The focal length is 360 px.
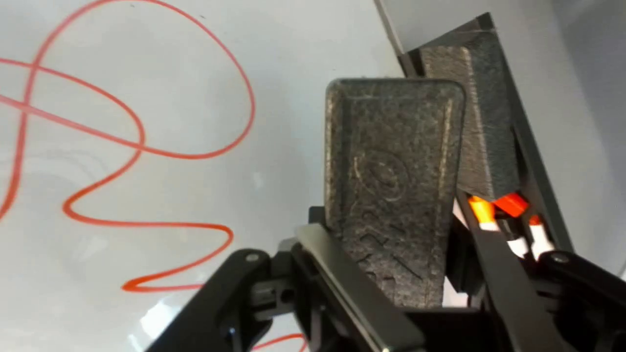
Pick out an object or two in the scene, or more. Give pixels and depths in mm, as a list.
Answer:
- eraser (391, 171): 135 mm

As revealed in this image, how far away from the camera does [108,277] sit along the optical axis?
0.197 meters

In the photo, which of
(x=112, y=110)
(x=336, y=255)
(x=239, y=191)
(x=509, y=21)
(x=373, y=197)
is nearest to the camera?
(x=336, y=255)

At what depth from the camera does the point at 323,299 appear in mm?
97

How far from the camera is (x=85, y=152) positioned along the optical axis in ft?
0.640

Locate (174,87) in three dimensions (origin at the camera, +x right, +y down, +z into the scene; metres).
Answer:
(-0.086, -0.055, 0.220)

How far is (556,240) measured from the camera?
0.292 metres

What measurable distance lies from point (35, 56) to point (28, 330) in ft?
0.458

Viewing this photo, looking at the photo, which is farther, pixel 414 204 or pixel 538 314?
pixel 414 204

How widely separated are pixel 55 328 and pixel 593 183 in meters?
0.584

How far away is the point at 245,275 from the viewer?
0.343ft

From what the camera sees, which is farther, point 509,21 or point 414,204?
point 509,21

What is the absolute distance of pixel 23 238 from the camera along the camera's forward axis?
0.180 m

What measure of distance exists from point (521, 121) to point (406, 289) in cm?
19.1

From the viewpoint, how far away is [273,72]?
25.2 cm

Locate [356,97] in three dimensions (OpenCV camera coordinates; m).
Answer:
(0.015, -0.029, 0.131)

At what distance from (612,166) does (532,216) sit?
0.315 metres

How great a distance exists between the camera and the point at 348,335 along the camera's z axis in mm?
82
